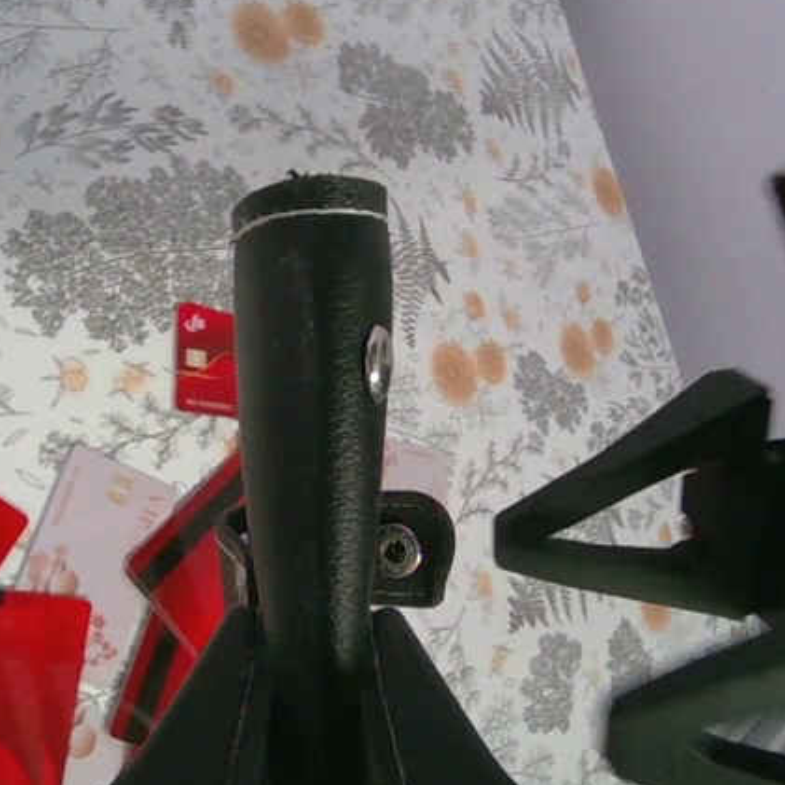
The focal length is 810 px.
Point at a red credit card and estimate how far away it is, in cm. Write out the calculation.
Location: (202, 366)
Edges: (205, 306), (205, 413)
Apparent size = 413 − 306 = 107 px
Physical size ≈ 5.4 cm
Distance from the camera = focal length × physical size ÷ apparent size = 810 × 5.4 ÷ 107 = 40.9 cm
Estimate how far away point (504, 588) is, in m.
0.50
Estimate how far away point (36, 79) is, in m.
0.38
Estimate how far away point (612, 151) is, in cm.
77.7
